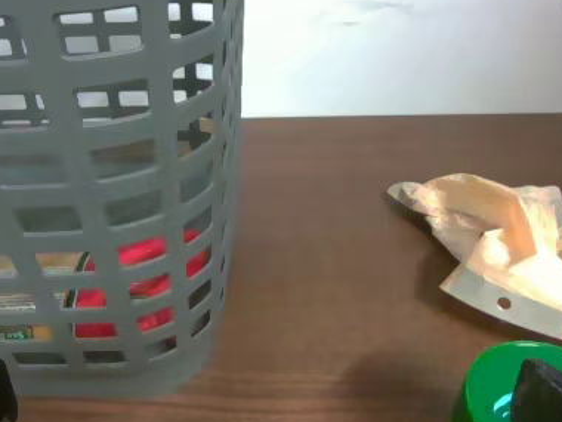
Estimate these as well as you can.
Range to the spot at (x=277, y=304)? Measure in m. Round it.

It's 0.34 meters away.

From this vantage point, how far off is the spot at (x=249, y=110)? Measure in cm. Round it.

61 centimeters from the camera.

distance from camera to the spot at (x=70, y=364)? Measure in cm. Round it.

Close to 25 centimeters.

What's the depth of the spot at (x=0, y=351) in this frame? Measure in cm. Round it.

Maybe 24 centimeters.

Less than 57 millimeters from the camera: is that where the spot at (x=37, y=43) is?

no

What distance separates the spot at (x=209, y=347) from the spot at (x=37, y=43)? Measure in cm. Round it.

I'd say 21 centimeters.

